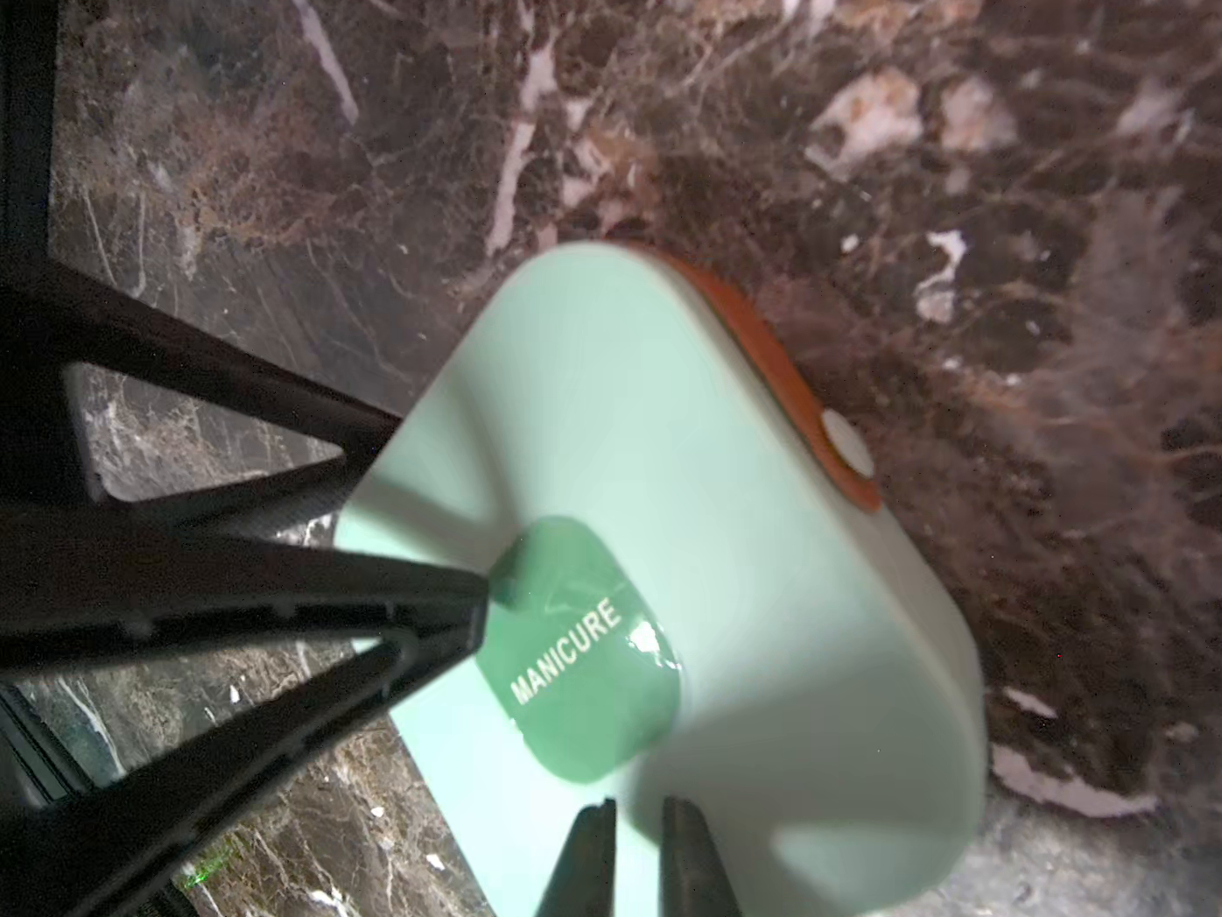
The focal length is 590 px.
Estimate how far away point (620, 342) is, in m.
0.089
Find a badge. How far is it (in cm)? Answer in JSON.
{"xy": [583, 649], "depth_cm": 10.2}
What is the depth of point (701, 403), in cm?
8.4
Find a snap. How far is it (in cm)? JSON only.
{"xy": [847, 441], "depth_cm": 9.1}
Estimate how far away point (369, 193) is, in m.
0.149
